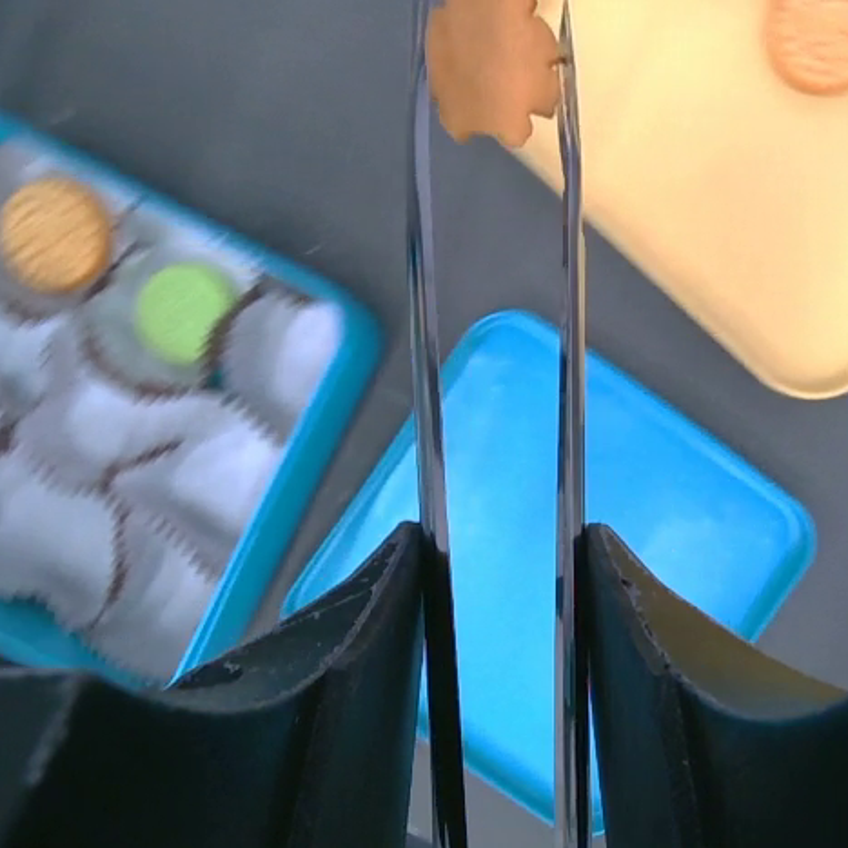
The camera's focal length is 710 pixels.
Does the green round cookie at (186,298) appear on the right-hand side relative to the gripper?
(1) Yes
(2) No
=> (2)
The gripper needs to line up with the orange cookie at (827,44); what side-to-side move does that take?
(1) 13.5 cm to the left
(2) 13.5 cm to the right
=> (2)
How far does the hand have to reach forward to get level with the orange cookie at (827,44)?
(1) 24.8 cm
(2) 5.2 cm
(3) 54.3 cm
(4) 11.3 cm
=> (1)
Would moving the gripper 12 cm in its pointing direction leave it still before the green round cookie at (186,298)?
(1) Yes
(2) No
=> (1)
